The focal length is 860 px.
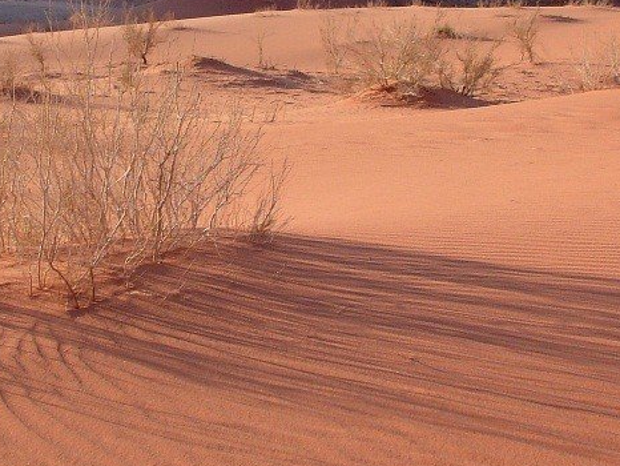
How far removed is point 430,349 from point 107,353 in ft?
4.04

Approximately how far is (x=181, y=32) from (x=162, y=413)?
17908mm

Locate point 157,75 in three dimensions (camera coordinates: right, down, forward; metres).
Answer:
(-2.42, -2.50, 13.31)

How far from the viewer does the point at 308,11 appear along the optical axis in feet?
75.4

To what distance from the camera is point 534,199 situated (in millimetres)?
6298

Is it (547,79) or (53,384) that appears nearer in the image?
(53,384)

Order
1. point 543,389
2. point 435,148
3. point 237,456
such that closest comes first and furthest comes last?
point 237,456, point 543,389, point 435,148

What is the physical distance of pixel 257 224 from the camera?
4648 mm

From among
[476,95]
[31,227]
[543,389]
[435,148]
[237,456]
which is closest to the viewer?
[237,456]

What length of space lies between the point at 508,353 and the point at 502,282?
83cm

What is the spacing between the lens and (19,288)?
3.78 metres

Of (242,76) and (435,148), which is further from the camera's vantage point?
(242,76)

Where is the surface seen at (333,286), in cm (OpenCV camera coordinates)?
(10, 24, 403)

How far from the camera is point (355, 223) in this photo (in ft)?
18.1

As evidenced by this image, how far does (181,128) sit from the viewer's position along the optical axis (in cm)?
450

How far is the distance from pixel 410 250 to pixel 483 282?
600mm

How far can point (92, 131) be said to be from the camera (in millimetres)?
3767

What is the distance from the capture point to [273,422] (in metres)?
2.85

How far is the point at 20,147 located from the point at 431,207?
2982 millimetres

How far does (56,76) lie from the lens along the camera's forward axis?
13.8 metres

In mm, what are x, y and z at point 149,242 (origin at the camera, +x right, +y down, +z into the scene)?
(-768, 47, 4073)

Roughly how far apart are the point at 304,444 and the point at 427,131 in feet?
23.4

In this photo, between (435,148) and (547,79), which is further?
(547,79)
